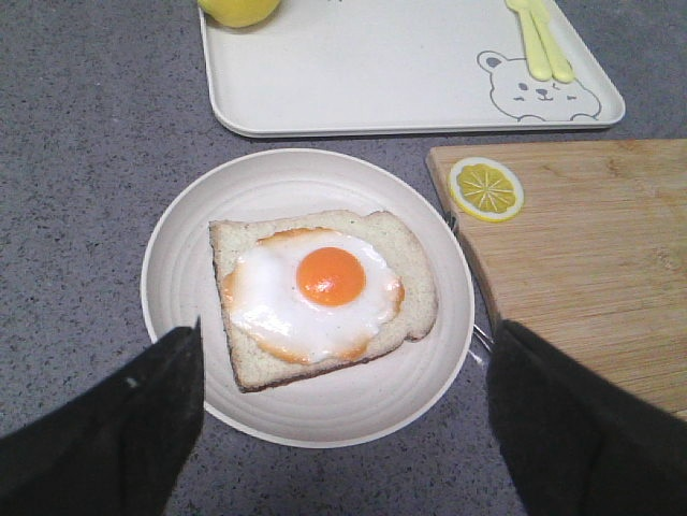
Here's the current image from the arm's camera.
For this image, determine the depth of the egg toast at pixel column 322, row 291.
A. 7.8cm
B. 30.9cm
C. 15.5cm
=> B
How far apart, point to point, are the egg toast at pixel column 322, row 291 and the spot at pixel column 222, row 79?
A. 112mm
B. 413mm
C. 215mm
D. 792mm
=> C
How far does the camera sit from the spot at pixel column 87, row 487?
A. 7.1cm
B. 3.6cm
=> A
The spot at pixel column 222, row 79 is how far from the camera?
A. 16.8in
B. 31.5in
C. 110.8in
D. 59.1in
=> A
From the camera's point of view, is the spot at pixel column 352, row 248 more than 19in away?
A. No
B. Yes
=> A
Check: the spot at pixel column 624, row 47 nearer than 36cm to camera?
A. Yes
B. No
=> B
